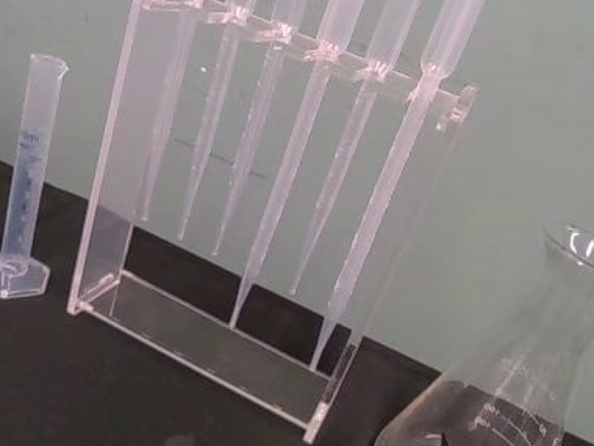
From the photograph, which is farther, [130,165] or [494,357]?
[130,165]

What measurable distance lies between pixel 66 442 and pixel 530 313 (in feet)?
0.684

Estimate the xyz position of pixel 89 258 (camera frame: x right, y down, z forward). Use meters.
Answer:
(-0.114, 0.020, 0.334)

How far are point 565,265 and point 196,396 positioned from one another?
0.622 feet

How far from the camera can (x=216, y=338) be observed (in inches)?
14.08

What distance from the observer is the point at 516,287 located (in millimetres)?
638

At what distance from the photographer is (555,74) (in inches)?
22.48

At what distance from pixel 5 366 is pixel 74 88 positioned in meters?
0.521

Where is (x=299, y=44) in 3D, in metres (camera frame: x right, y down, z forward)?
(0.001, -0.079, 0.274)

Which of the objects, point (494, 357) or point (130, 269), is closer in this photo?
point (494, 357)

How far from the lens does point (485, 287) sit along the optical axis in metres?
0.650

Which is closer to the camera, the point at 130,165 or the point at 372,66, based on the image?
the point at 372,66

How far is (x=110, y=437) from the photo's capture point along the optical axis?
10.92 inches

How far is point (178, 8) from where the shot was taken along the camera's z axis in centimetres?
28.4

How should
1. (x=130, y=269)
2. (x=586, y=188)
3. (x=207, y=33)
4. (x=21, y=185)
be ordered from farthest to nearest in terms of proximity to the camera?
(x=207, y=33) → (x=586, y=188) → (x=130, y=269) → (x=21, y=185)

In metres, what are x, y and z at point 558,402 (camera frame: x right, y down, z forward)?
(0.109, 0.075, 0.257)

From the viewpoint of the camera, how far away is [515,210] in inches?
24.34

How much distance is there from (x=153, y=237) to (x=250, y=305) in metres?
0.094

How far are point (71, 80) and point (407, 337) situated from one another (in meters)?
0.500

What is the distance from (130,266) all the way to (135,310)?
0.052 m

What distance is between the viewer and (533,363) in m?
0.256

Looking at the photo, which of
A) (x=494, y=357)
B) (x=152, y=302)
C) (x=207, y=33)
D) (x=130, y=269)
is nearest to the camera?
(x=494, y=357)

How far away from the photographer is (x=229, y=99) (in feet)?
2.237
